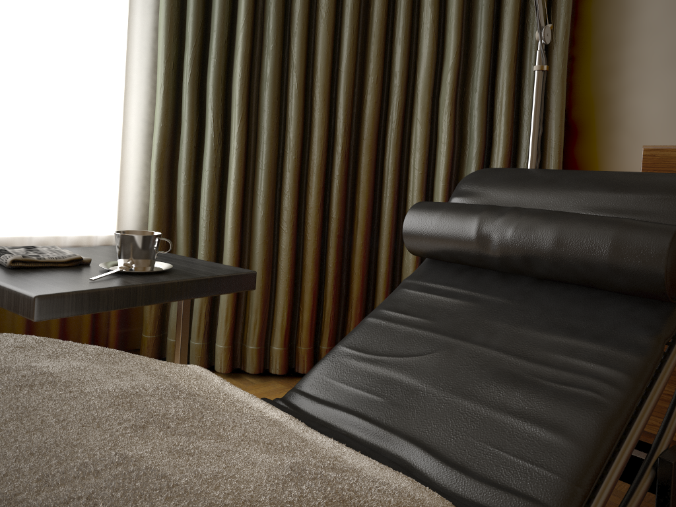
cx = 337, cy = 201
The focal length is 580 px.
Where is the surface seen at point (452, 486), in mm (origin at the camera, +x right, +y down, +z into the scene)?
(162, 403, 822)

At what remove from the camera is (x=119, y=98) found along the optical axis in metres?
2.16

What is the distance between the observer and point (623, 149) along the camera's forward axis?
2.14 metres

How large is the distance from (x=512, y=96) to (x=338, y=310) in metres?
1.03

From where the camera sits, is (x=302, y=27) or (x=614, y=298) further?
(x=302, y=27)

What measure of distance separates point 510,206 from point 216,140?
1.23m

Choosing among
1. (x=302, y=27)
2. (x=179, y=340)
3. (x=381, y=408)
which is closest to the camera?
(x=381, y=408)

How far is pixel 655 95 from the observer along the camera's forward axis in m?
2.07

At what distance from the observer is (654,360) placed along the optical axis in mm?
916

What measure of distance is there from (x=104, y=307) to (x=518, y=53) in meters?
1.73

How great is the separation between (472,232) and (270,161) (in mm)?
1068

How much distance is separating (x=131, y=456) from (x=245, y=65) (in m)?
1.79

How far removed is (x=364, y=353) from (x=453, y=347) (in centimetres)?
18

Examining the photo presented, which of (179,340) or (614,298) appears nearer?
(614,298)

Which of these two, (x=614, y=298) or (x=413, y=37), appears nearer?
(x=614, y=298)

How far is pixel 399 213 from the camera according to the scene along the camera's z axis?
225 cm

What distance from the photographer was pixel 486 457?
850 mm

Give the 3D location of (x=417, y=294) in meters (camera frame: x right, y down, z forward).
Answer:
(0.17, 0.20, 1.27)

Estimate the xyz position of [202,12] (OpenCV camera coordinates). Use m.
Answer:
(-0.49, -0.69, 2.13)

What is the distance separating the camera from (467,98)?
7.05 ft

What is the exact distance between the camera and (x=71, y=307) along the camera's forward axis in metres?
1.00

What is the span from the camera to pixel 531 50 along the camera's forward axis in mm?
2093

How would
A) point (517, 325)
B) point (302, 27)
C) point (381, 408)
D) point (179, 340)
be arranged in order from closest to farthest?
1. point (381, 408)
2. point (517, 325)
3. point (179, 340)
4. point (302, 27)
